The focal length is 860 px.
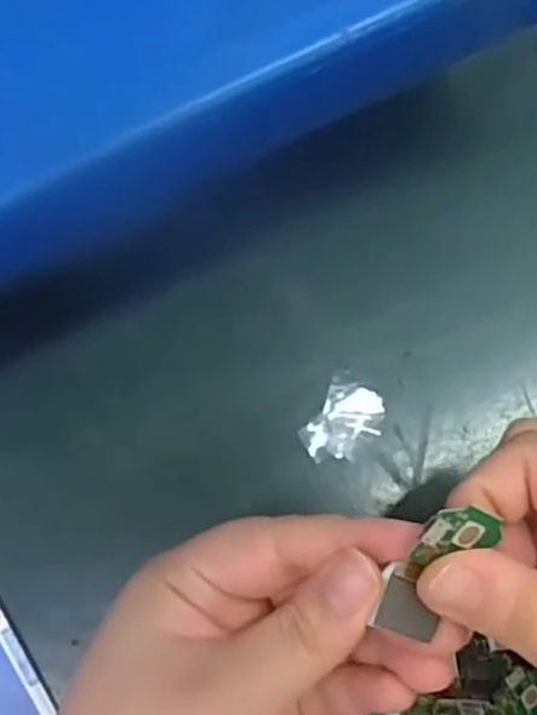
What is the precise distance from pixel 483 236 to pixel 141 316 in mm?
127

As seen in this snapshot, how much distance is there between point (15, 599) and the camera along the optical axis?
0.973 feet

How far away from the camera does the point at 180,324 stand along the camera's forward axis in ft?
1.040

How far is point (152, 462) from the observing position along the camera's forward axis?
312mm

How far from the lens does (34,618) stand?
0.295m

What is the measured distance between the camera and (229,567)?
224 millimetres

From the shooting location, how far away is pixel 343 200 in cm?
32.1

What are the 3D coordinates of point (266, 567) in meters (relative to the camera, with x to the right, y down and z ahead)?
(0.000, 0.056, 0.222)

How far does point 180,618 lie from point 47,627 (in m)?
0.092

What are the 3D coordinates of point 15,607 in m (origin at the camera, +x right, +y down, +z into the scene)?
(-0.086, 0.087, 0.296)

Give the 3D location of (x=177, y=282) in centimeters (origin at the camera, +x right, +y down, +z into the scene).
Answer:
(-3.1, -2.4, 31.8)

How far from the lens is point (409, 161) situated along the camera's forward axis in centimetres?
32.3

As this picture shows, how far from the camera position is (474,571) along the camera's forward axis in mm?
198

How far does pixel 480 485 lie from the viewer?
0.691 feet
